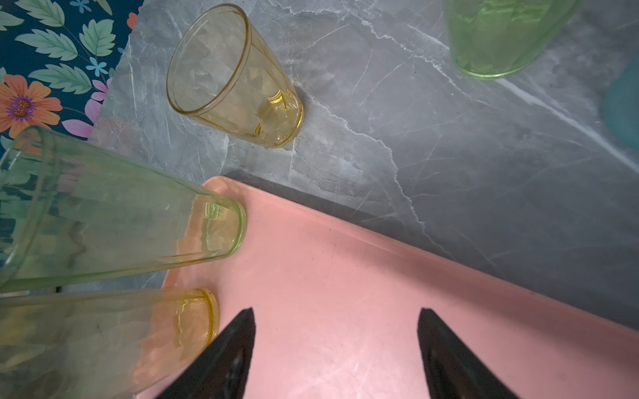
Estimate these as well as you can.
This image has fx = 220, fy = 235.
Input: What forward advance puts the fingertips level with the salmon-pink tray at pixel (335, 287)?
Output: approx. 0.068 meters
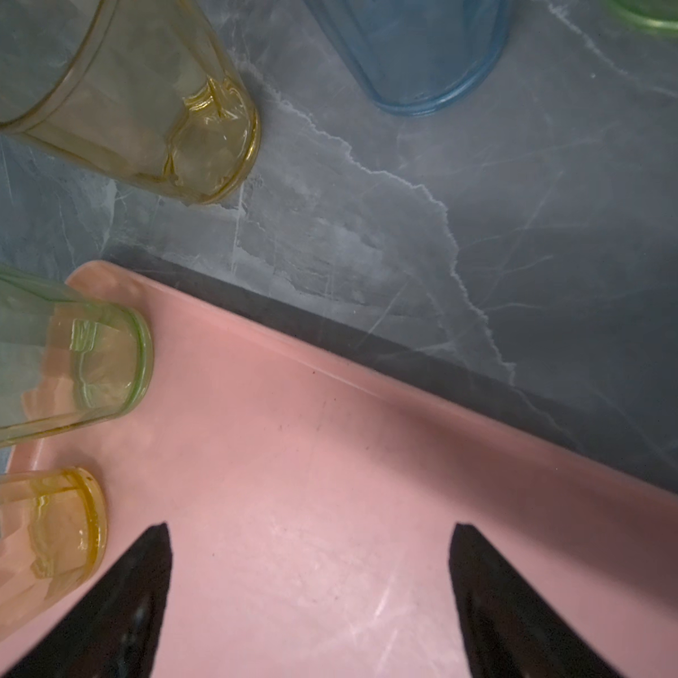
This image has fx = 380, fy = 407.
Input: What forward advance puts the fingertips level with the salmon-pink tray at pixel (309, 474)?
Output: approx. 0.055 meters
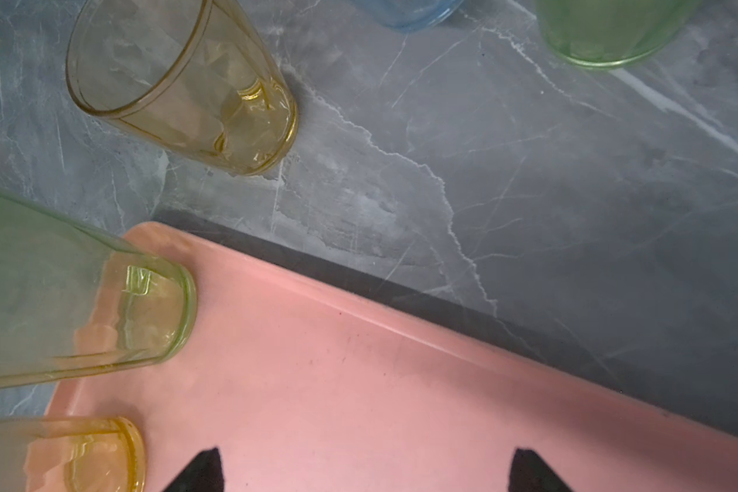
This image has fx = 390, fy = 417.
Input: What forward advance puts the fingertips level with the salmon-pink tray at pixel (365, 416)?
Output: approx. 0.070 meters
